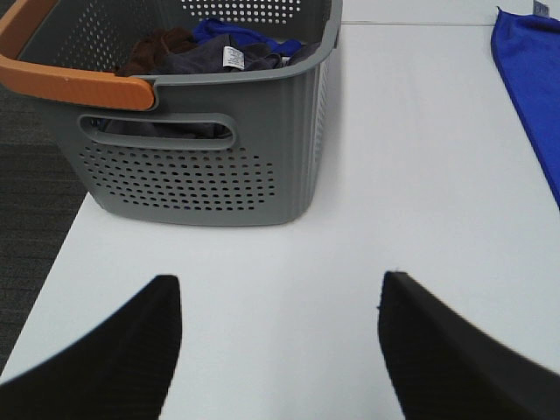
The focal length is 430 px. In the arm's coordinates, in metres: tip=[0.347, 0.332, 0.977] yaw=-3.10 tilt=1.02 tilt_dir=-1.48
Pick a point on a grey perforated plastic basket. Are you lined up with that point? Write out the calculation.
Grey perforated plastic basket: pixel (254, 177)
Where the gripper would land if it went straight down: below the image
Error right in the image ≈ -0.028 m
Error up in the image ≈ 0.185 m
Image right, in the arm's axes = (cos(yaw), sin(yaw)) = (cos(-3.10), sin(-3.10)) = (-0.999, -0.042)
Image up, in the arm's axes = (-sin(yaw), cos(yaw)) = (0.042, -0.999)
Move = error right × image right + error up × image up = -0.028 × (-0.999, -0.042) + 0.185 × (0.042, -0.999) = (0.036, -0.184) m
Goal = tip + move = (0.347, 0.332) + (0.036, -0.184) = (0.383, 0.148) m
Distance to move = √(0.036² + (-0.184)²) = 0.187 m
Lined up (within 0.02 m)? 0.187 ≥ 0.02, so no
